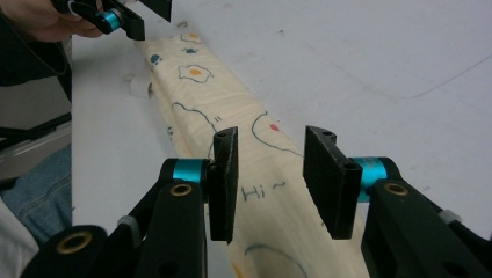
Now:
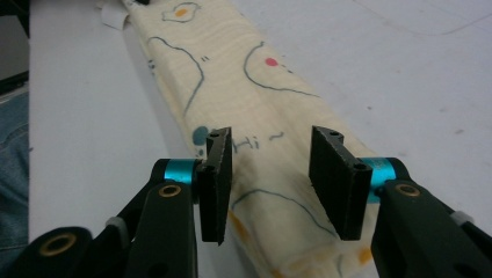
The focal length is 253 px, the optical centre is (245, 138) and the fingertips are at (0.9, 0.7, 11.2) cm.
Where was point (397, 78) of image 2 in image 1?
[374, 139]
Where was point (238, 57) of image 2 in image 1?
[247, 120]
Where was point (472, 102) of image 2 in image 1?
[438, 160]
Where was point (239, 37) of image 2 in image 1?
[247, 104]
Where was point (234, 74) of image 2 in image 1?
[244, 133]
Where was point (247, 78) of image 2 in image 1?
[255, 137]
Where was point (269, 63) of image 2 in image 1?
[273, 128]
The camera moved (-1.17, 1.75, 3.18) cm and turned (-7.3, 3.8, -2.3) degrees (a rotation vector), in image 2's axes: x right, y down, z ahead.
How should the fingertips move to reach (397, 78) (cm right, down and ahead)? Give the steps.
In image 1: (374, 139)
Lens distortion: small
With the camera's turn undone = (374, 139) rotated by (7.3, -3.8, 2.3) degrees = (355, 112)
Disparity in x = 355 − 397 = -42 px
Pixels from centre = 355 − 245 = 110 px
Depth = (focal length × move right − pixels from centre × move ahead) ÷ disparity = (253 × (-1.17) − 110 × 3.18) ÷ (-42) = (-296.01 − 349.8) ÷ (-42) = -645.81 ÷ (-42) = 15.4 cm
Right of the camera = (x − centre x) × depth ÷ focal length = (397 − 245) × 15.4 ÷ 253 = 9.3 cm
Down from the camera = (y − centre y) × depth ÷ focal length = (78 − 138) × 15.4 ÷ 253 = -3.7 cm
From the fingertips = (right, down, depth) − fingertips = (9.3, -3.7, 15.4) − (0.9, 0.7, 11.2) = (8.4, -4.4, 4.2) cm
Between the fingers? no
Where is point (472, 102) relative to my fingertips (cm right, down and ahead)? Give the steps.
In image 1: (438, 160)
Lens distortion: small
With the camera's turn undone = (438, 160) rotated by (7.3, -3.8, 2.3) degrees = (412, 134)
Disparity in x = 412 − 472 = -60 px
Pixels from centre = 412 − 245 = 167 px
Depth = (focal length × move right − pixels from centre × move ahead) ÷ disparity = (253 × (-1.17) − 167 × 3.18) ÷ (-60) = (-296.01 − 531.06) ÷ (-60) = -827.07 ÷ (-60) = 13.8 cm
Right of the camera = (x − centre x) × depth ÷ focal length = (472 − 245) × 13.8 ÷ 253 = 12.4 cm
Down from the camera = (y − centre y) × depth ÷ focal length = (102 − 138) × 13.8 ÷ 253 = -2.0 cm
From the fingertips = (right, down, depth) − fingertips = (12.4, -2.0, 13.8) − (0.9, 0.7, 11.2) = (11.5, -2.7, 2.6) cm
Between the fingers? no
